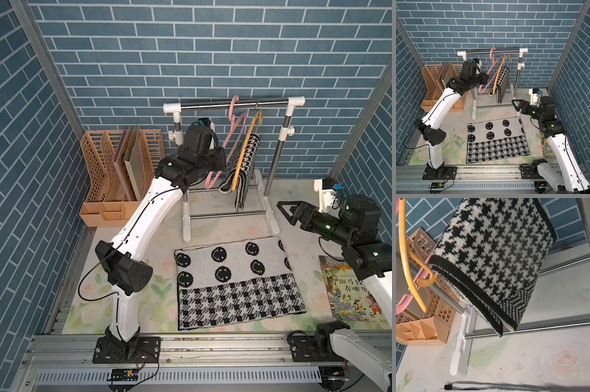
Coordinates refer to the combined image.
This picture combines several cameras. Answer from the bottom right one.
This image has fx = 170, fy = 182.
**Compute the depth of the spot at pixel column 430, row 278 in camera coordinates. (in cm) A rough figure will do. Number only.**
27

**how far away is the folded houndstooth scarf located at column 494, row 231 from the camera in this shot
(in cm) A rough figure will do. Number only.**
32

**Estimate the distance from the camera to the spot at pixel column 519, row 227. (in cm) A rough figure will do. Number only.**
37

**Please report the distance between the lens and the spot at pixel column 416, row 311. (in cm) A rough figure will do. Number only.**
62

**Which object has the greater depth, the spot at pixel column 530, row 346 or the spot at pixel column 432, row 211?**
spot at pixel column 432, row 211

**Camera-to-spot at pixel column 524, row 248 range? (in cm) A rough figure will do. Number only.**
38

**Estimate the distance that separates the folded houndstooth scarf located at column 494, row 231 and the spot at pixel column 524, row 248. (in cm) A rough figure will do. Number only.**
8

